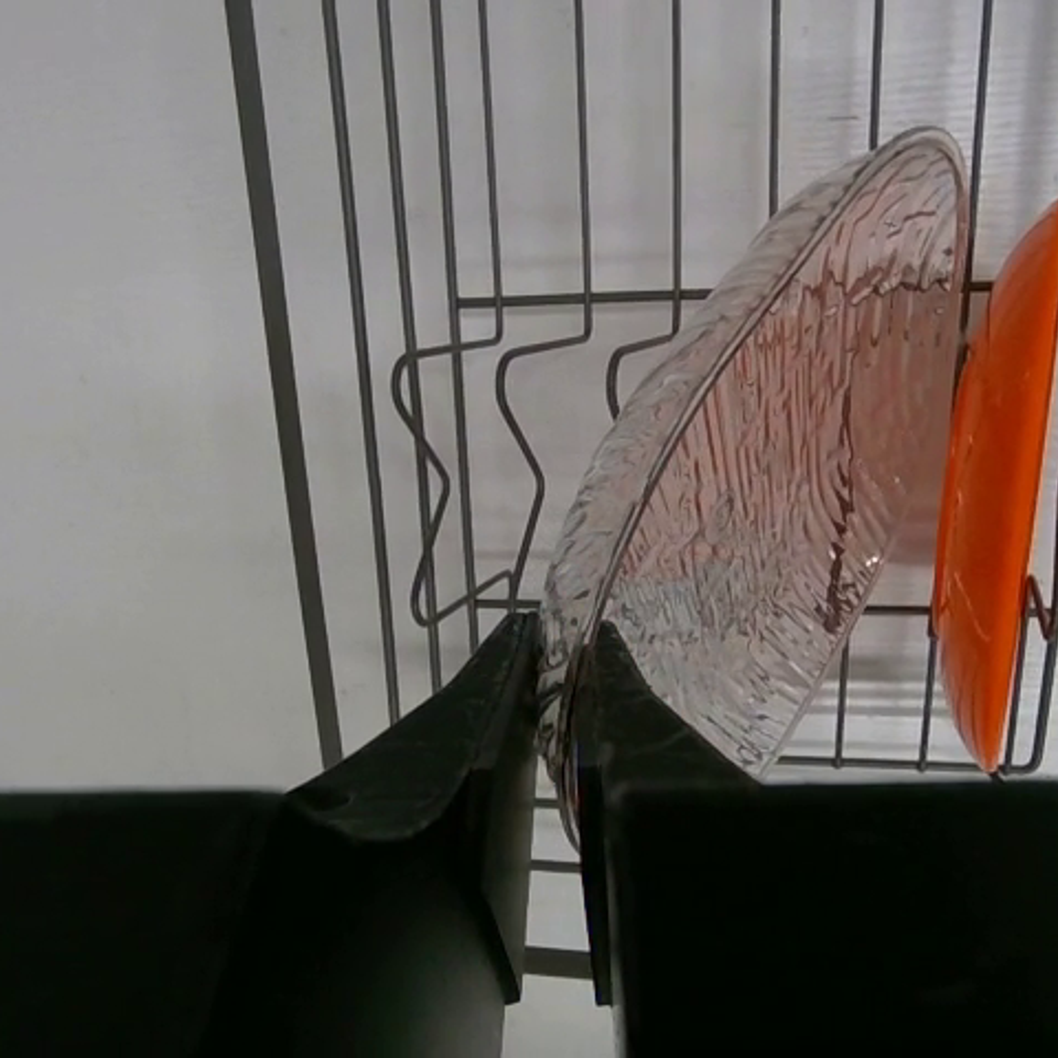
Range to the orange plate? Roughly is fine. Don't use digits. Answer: eighteen centimetres
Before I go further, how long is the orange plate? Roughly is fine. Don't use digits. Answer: twelve centimetres
